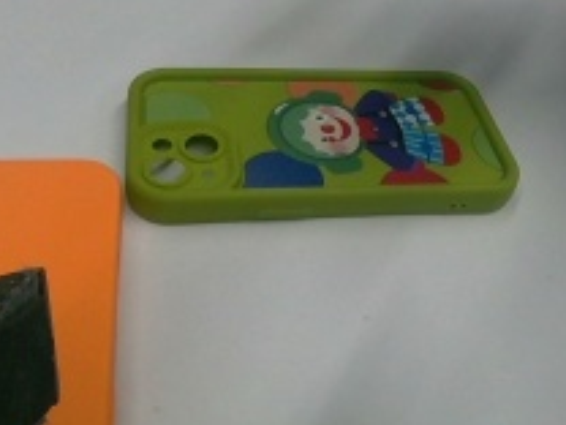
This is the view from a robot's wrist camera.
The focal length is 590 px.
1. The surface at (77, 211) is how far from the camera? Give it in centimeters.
19 cm
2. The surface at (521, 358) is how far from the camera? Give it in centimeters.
19 cm
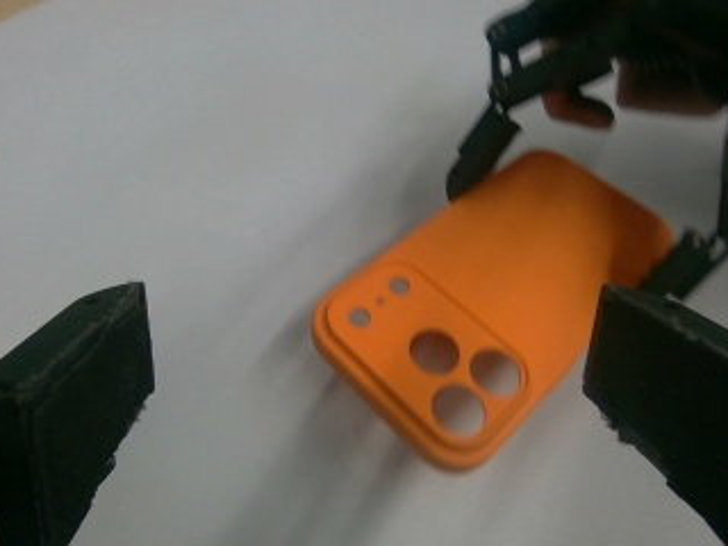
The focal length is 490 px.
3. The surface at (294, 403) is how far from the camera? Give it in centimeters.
19 cm
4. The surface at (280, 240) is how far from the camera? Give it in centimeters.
24 cm
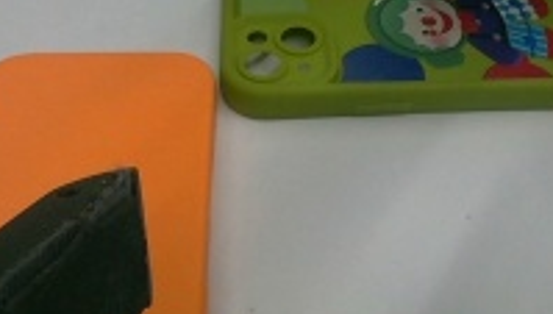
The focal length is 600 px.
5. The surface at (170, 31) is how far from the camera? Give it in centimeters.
24 cm
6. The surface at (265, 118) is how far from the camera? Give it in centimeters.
21 cm
